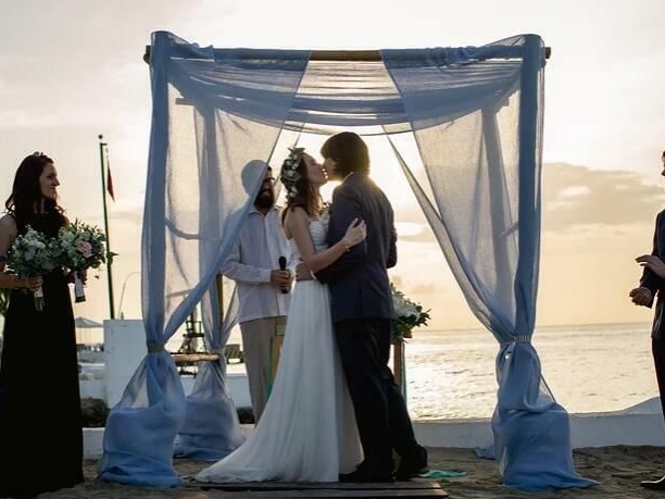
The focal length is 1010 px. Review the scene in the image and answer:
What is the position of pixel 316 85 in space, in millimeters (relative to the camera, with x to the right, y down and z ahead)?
(-100, -1044, 6451)

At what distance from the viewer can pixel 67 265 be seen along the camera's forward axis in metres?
5.74

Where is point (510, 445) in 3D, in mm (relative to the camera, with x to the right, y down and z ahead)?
(1045, 1151, 5979)

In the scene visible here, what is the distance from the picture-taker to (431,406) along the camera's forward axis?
28.5 metres

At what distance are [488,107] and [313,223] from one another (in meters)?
1.34

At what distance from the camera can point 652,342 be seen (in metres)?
6.04

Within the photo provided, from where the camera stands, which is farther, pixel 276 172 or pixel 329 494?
pixel 276 172

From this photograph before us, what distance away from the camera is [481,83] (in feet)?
20.8

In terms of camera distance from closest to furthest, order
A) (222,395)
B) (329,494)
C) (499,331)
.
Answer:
(329,494) < (499,331) < (222,395)

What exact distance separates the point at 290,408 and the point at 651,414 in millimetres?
3131

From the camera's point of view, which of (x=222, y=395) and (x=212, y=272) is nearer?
(x=212, y=272)

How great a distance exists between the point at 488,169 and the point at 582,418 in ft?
8.17

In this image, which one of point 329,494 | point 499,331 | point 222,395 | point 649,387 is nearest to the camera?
point 329,494

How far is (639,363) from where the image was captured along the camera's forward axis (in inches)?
1969

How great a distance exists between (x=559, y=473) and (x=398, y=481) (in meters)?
0.93

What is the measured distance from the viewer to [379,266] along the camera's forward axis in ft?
19.4

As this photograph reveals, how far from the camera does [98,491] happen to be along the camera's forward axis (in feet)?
18.7

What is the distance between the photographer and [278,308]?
23.2 ft

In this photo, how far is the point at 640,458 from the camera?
725 cm

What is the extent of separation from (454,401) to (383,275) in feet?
82.1

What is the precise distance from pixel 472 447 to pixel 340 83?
3.16 m

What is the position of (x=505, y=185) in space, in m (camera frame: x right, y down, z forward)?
(1.07, -0.40, 6.27)

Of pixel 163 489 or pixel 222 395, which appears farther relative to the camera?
pixel 222 395
